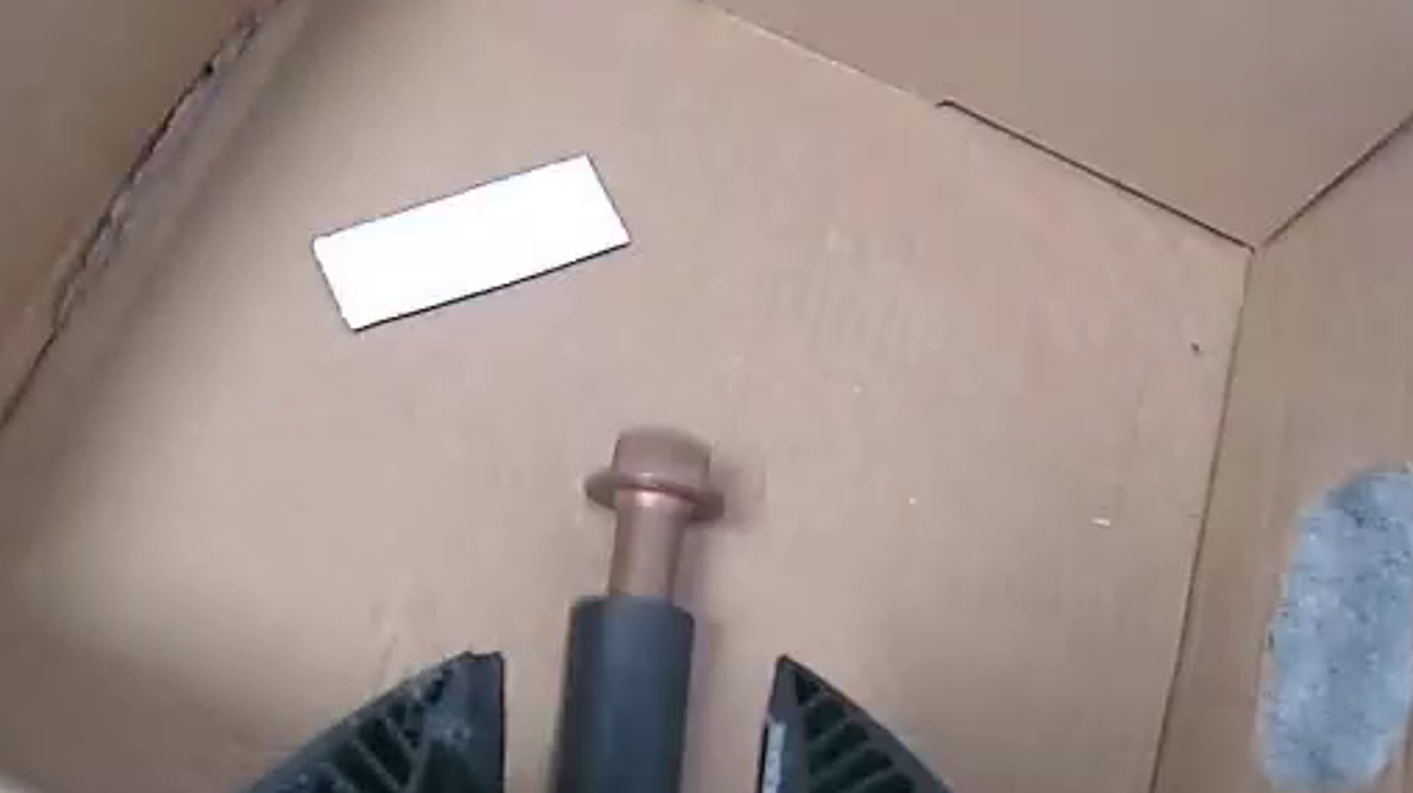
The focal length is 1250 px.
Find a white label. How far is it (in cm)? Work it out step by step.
Location: (471, 240)
Endpoints: (329, 287), (610, 199)
Apparent size = √((610 − 329)² + (287 − 199)²) = 294 px
Physical size ≈ 5.1 cm
Depth = focal length × physical size ÷ apparent size = 1250 × 5.1 ÷ 294 = 21.7 cm
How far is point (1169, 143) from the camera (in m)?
0.226
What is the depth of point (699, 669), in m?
0.192
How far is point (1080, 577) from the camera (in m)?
0.211
